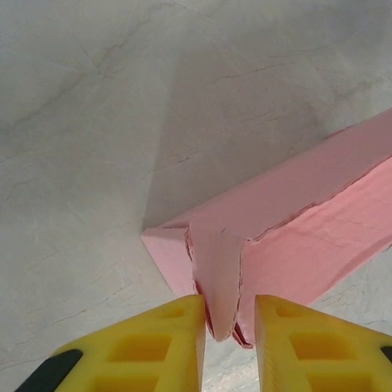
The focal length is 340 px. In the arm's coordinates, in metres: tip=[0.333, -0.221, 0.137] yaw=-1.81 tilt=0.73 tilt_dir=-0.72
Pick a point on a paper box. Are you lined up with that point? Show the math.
Paper box: pixel (362, 196)
Going straight down, the gripper lands at: (152, 278)
Offset right in the picture ≈ 0.059 m
Offset up in the picture ≈ 0.036 m
Picture right, in the arm's axes = (cos(yaw), sin(yaw)) = (cos(-1.81), sin(-1.81)) = (-0.237, -0.972)
Picture up, in the arm's axes = (-sin(yaw), cos(yaw)) = (0.972, -0.237)
Move = offset right × picture right + offset up × picture up = 0.059 × (-0.237, -0.972) + 0.036 × (0.972, -0.237) = (0.021, -0.066) m
New position = tip + move = (0.333, -0.221) + (0.021, -0.066) = (0.354, -0.287) m
Distance to move = √(0.021² + (-0.066)²) = 0.069 m
Lined up (within 0.02 m)? 0.069 ≥ 0.02, so no
